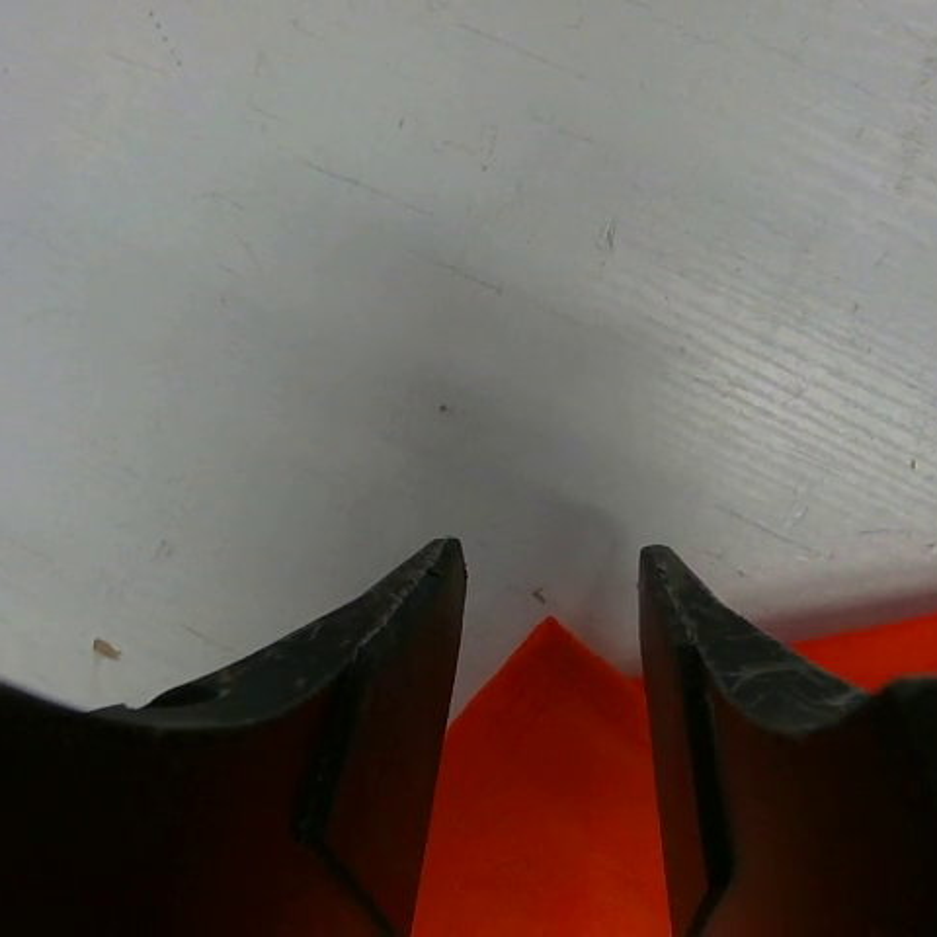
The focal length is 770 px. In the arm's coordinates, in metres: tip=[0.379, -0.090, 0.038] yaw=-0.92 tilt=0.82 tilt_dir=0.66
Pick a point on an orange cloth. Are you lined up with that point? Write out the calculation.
Orange cloth: pixel (543, 834)
Spot straight below the gripper: (553, 543)
Error right in the image ~ -0.003 m
Error up in the image ~ -0.068 m
Image right, in the arm's axes = (cos(yaw), sin(yaw)) = (cos(-0.92), sin(-0.92)) = (0.606, -0.796)
Image up, in the arm's axes = (-sin(yaw), cos(yaw)) = (0.796, 0.606)
Move = error right * image right + error up * image up = -0.003 * (0.606, -0.796) + (-0.068) * (0.796, 0.606) = (-0.056, -0.039) m
Goal = tip + move = (0.379, -0.090) + (-0.056, -0.039) = (0.323, -0.129) m
Length of the move = sqrt((-0.056)**2 + (-0.039)**2) = 0.068 m
Lined up (within 0.02 m)? 0.068 >= 0.02, so no
